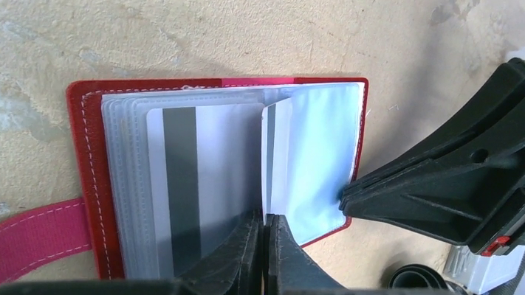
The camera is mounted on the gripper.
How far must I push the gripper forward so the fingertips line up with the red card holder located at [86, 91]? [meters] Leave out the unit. 0.009
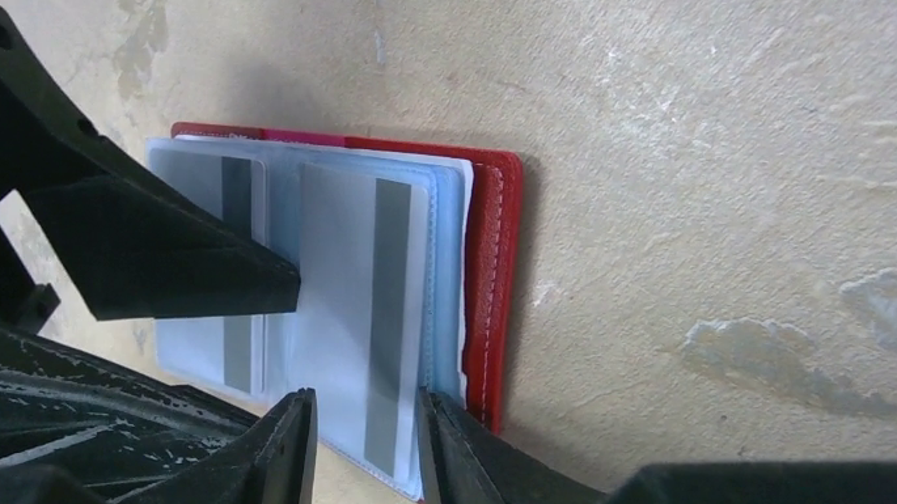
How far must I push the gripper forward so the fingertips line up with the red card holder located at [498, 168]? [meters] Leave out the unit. 0.026
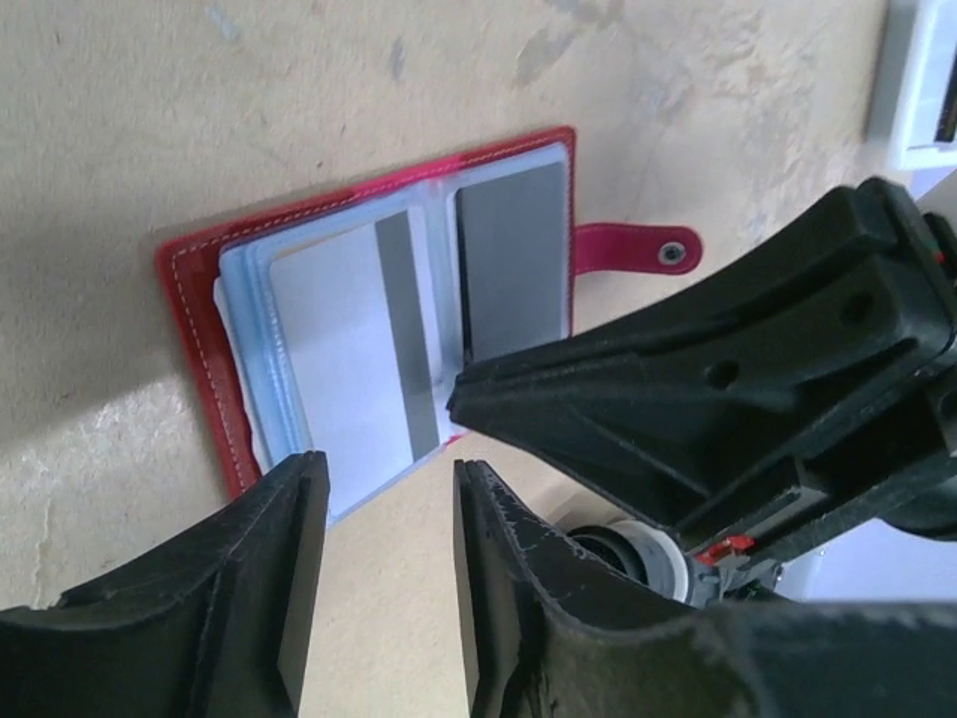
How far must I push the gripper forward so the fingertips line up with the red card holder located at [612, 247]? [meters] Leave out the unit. 0.132
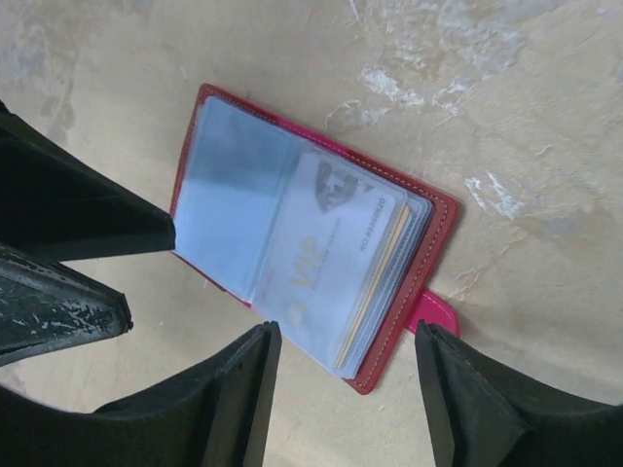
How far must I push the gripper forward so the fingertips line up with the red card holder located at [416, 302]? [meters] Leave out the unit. 0.026
